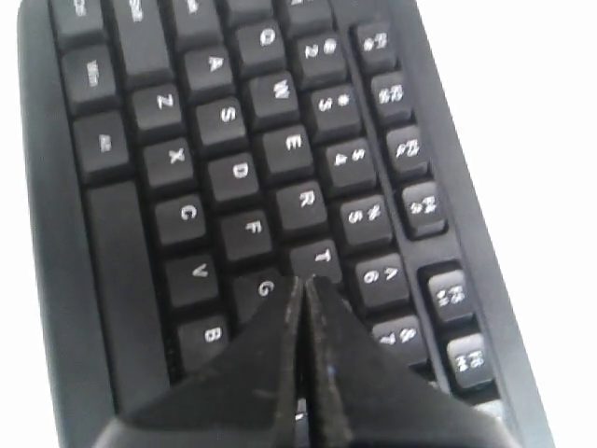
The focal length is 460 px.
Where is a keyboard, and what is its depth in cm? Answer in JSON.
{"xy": [234, 177], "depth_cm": 14.6}
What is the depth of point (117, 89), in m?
0.151
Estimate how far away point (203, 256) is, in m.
0.142
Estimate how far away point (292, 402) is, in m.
0.061
